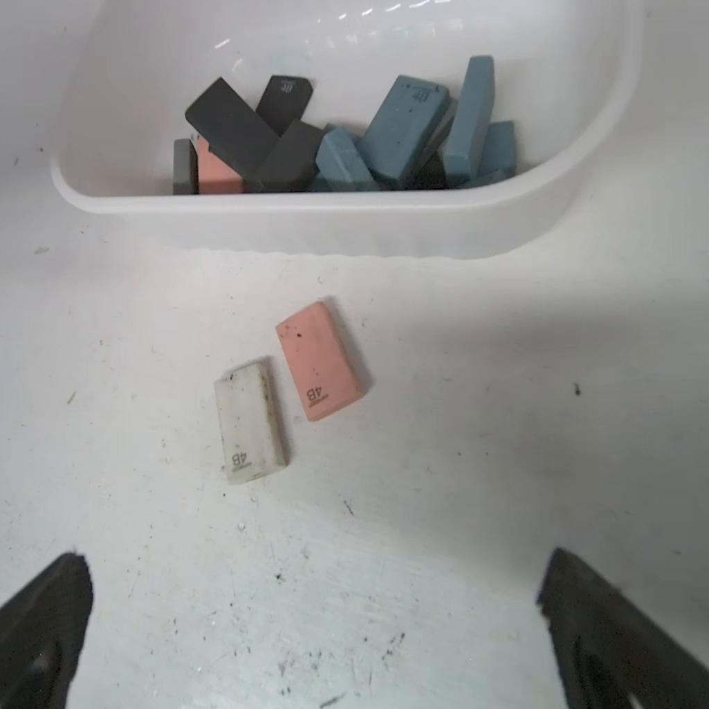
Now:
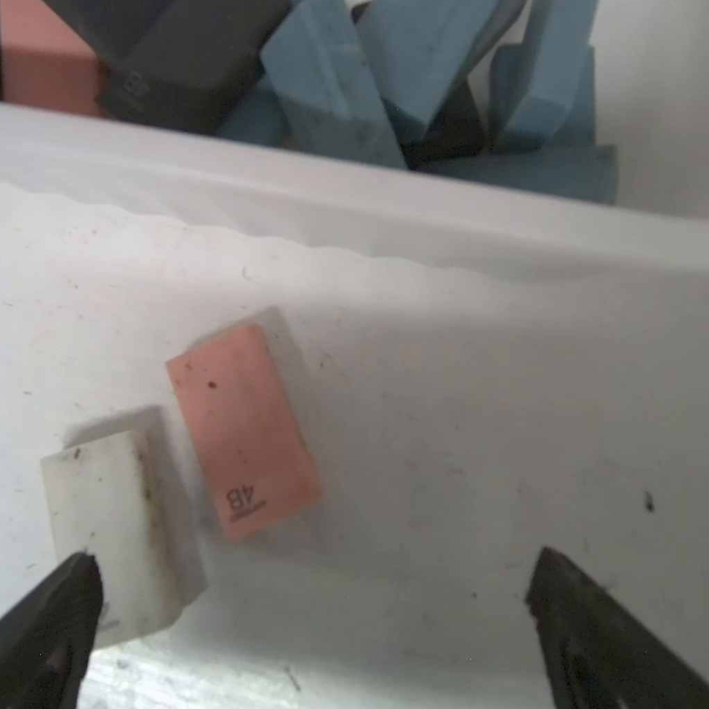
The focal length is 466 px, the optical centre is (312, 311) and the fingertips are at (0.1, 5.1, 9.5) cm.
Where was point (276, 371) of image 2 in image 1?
[333, 325]
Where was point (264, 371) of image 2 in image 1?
[326, 325]
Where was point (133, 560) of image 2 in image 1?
[258, 430]
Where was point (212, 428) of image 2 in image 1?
[299, 358]
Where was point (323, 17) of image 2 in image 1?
[334, 138]
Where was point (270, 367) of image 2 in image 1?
[330, 323]
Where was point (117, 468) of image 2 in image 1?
[251, 383]
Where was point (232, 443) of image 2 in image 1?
[310, 365]
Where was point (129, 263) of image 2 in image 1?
[258, 282]
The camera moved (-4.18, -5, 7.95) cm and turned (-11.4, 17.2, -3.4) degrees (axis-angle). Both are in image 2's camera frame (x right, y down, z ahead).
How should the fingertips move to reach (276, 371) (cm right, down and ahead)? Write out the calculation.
Same point in image 1: (333, 325)
Lens distortion: small
With the camera's turn undone = (333, 325) rotated by (11.4, -17.2, 3.4) degrees = (191, 227)
Disparity in y = 227 - 371 = -144 px
Pixels from centre = 227 - 311 = -84 px
Depth = (focal length · move down - pixels from centre · move ahead) / disparity = (466 · (-5) - (-84) · 7.95) / (-144) = (-2330 - (-667.8)) / (-144) = -1662.2 / (-144) = 11.5 cm
Right of the camera = (x - centre x) · depth / focal length = (276 - 312) · 11.5 / 466 = -0.9 cm
Down from the camera = (y - centre y) · depth / focal length = (371 - 311) · 11.5 / 466 = 1.5 cm
Offset = (right, down, depth) - fingertips = (-0.9, 1.5, 11.5) - (0.1, 5.1, 9.5) = (-1.0, -3.6, 2.0) cm
If I closed now, would that point be between the fingertips? no
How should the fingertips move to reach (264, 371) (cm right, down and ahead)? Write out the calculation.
Same point in image 1: (326, 325)
Lens distortion: small
With the camera's turn undone = (326, 325) rotated by (11.4, -17.2, 3.4) degrees = (184, 226)
Disparity in y = 226 - 371 = -145 px
Pixels from centre = 226 - 311 = -85 px
Depth = (focal length · move down - pixels from centre · move ahead) / disparity = (466 · (-5) - (-85) · 7.95) / (-145) = (-2330 - (-675.75)) / (-145) = -1654.25 / (-145) = 11.4 cm
Right of the camera = (x - centre x) · depth / focal length = (264 - 312) · 11.4 / 466 = -1.2 cm
Down from the camera = (y - centre y) · depth / focal length = (371 - 311) · 11.4 / 466 = 1.5 cm
Offset = (right, down, depth) - fingertips = (-1.2, 1.5, 11.4) - (0.1, 5.1, 9.5) = (-1.3, -3.6, 1.9) cm
If I closed now, would that point be between the fingertips? no
